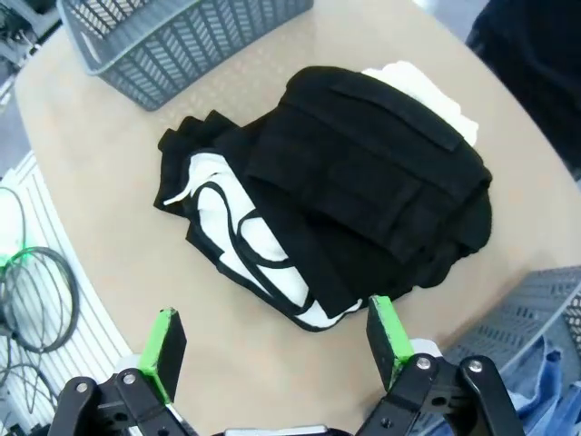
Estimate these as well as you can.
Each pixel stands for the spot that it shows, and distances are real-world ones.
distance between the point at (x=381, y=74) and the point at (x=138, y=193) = 0.317 m
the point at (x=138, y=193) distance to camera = 0.379 m
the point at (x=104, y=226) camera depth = 0.379 m
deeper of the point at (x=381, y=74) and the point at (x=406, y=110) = the point at (x=381, y=74)
